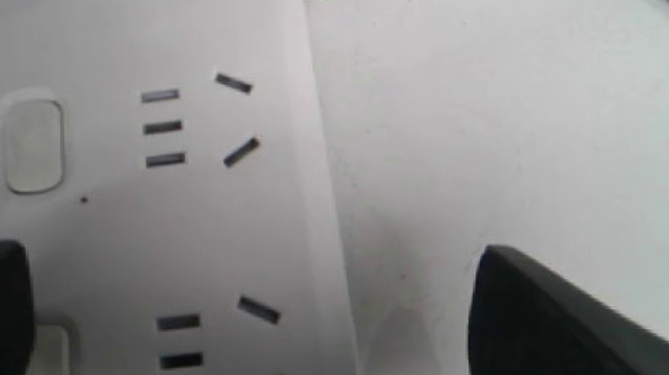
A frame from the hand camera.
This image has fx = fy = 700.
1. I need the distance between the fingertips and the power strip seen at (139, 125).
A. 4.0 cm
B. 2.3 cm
A.
